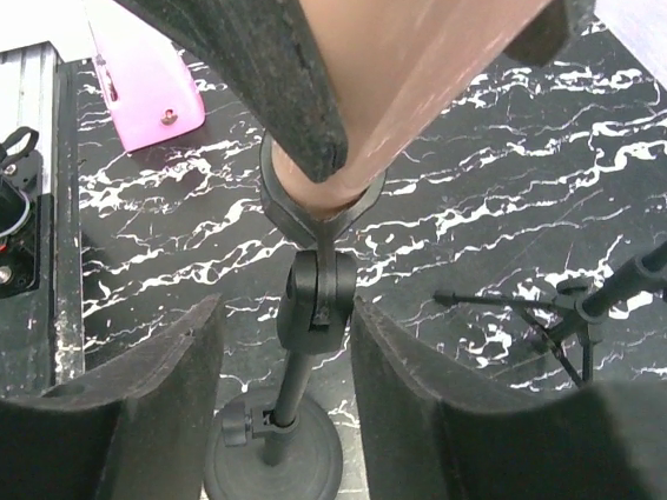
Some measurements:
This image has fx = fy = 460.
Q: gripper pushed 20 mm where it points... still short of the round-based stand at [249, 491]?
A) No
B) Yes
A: A
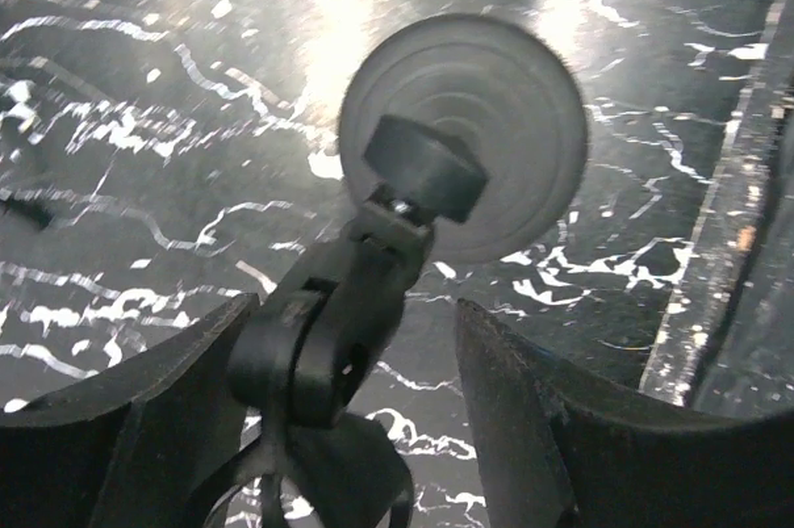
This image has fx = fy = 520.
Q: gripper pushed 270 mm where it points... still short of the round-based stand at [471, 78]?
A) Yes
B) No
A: B
